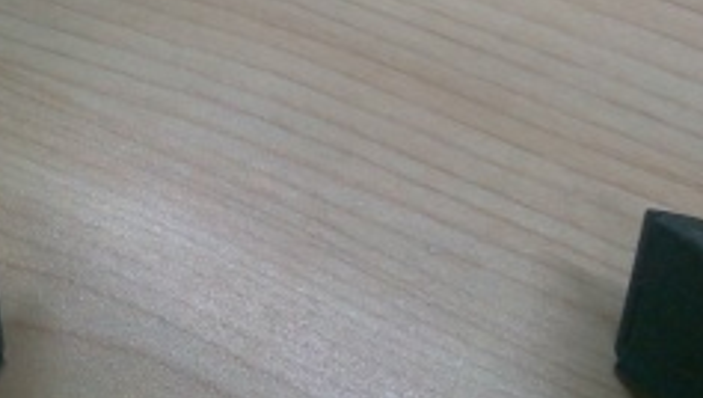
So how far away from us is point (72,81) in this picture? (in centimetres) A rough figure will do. Roughly 11 cm.
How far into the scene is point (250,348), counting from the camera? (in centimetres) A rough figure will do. Estimated at 10 cm.
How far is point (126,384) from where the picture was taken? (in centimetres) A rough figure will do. About 9 cm from the camera.
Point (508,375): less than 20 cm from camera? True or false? true
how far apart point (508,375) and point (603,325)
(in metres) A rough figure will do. Looks like 0.02 m.
